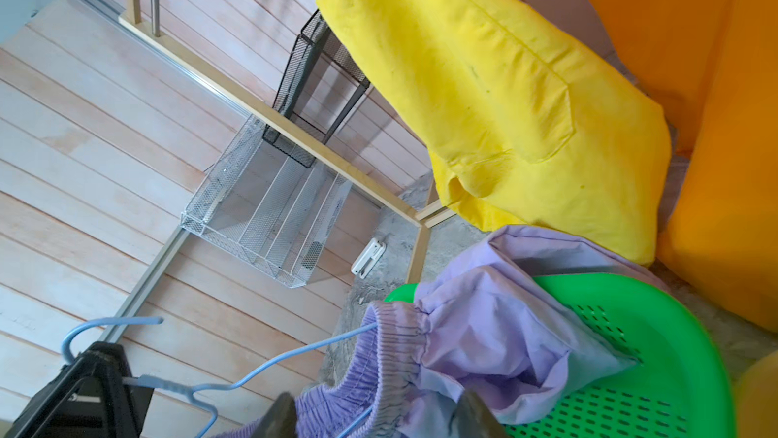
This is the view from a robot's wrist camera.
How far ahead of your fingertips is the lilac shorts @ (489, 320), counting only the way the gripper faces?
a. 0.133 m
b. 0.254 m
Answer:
a.
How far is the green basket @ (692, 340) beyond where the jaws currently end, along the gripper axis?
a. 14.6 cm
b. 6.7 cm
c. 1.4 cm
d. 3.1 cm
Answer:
b.
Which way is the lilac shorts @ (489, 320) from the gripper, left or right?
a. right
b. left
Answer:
a.
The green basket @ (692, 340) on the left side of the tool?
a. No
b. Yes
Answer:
a.
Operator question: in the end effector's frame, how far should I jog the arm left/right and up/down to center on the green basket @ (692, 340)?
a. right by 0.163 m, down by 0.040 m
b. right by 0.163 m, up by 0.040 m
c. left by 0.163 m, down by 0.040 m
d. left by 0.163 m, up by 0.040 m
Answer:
a.
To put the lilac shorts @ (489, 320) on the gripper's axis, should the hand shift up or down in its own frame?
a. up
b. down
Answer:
b.
